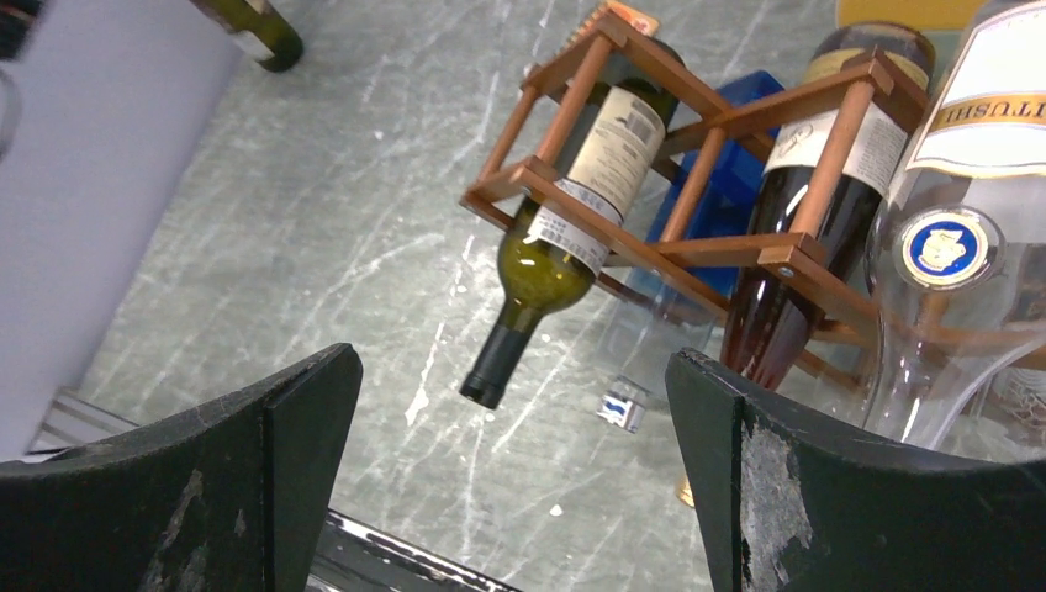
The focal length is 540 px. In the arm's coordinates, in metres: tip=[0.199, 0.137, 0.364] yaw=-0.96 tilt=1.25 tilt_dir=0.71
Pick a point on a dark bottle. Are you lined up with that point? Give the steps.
Dark bottle: pixel (771, 320)
Going straight down, the gripper lands at: (649, 453)
Error right in the image ≈ 0.096 m
Error up in the image ≈ 0.066 m
Image right, in the arm's axes = (cos(yaw), sin(yaw)) = (cos(-0.96), sin(-0.96)) = (0.574, -0.819)
Image up, in the arm's axes = (-sin(yaw), cos(yaw)) = (0.819, 0.574)
Move = error right × image right + error up × image up = 0.096 × (0.574, -0.819) + 0.066 × (0.819, 0.574) = (0.109, -0.041) m
Goal = tip + move = (0.199, 0.137) + (0.109, -0.041) = (0.308, 0.096) m
Distance to move = √(0.109² + (-0.041)²) = 0.116 m
Lined up (within 0.02 m)? 0.116 ≥ 0.02, so no
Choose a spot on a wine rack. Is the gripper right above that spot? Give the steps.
Wine rack: pixel (870, 83)
Going straight down, the gripper lands at: (649, 453)
Error right in the image ≈ 0.153 m
Error up in the image ≈ 0.166 m
Image right, in the arm's axes = (cos(yaw), sin(yaw)) = (cos(-0.96), sin(-0.96)) = (0.574, -0.819)
Image up, in the arm's axes = (-sin(yaw), cos(yaw)) = (0.819, 0.574)
Move = error right × image right + error up × image up = 0.153 × (0.574, -0.819) + 0.166 × (0.819, 0.574) = (0.224, -0.030) m
Goal = tip + move = (0.199, 0.137) + (0.224, -0.030) = (0.423, 0.107) m
Distance to move = √(0.224² + (-0.030)²) = 0.226 m
Lined up (within 0.02 m)? 0.226 ≥ 0.02, so no
